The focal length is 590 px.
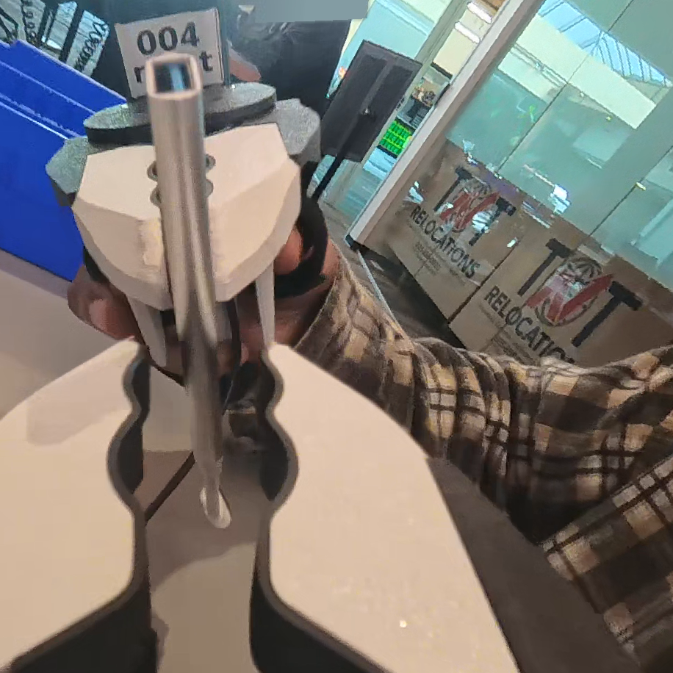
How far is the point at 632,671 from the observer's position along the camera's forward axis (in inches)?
2.75

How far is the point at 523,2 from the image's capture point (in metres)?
4.065

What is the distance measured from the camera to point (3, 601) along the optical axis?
0.060 m

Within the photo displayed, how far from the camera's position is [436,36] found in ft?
16.253

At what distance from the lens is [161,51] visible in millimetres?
231

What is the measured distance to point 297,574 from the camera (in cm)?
7.2

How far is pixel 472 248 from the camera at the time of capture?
372.0cm

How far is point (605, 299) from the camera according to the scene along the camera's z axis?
9.373 ft
